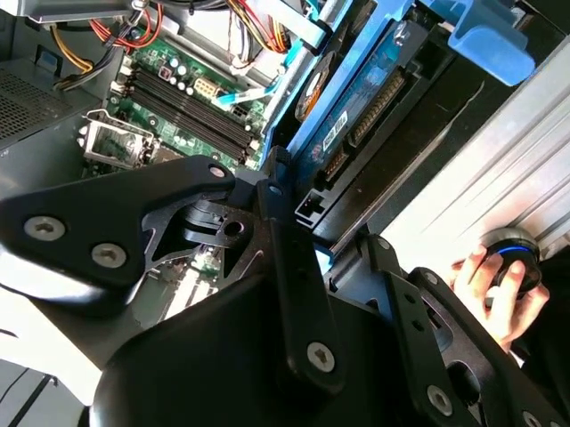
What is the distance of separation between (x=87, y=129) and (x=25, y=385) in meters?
1.27

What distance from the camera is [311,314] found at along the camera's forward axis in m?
0.07

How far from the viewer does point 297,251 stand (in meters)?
0.09

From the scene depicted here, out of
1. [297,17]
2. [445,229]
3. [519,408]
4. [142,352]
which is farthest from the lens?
[445,229]

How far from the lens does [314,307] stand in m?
0.07

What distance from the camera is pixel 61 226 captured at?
6.7cm

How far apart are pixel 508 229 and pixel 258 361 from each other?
43.6 centimetres

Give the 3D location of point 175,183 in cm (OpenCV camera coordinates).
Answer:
(-2.9, -0.8, 9.5)

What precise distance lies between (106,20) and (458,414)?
0.35 meters

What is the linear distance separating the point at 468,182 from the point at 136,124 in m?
0.37

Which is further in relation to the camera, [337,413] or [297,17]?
[297,17]

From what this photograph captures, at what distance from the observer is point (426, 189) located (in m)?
0.40

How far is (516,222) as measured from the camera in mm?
412

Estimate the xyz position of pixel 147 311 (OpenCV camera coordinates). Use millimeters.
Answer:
(-152, 112, 391)

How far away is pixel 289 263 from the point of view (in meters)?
0.08

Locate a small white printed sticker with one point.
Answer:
(334,133)

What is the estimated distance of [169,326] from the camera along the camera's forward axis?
0.06 meters

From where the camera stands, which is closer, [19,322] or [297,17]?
[19,322]
